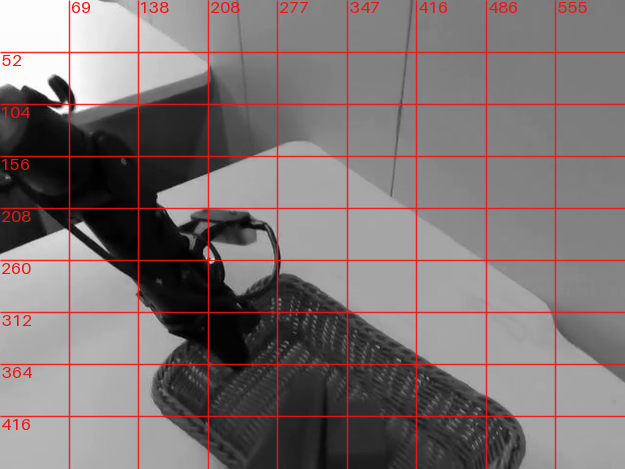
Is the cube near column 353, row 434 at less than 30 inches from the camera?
yes
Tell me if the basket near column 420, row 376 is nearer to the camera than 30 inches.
yes
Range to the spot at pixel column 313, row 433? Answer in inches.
about 3.5 inches
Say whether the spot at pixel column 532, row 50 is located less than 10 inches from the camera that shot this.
no
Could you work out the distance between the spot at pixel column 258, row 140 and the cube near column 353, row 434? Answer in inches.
about 28.9 inches
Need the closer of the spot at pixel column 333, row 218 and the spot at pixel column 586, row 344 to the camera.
the spot at pixel column 586, row 344
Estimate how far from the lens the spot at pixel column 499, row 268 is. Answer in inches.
about 29.5 inches
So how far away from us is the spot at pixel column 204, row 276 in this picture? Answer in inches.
about 20.6 inches
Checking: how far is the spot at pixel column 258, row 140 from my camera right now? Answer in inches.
about 44.2 inches
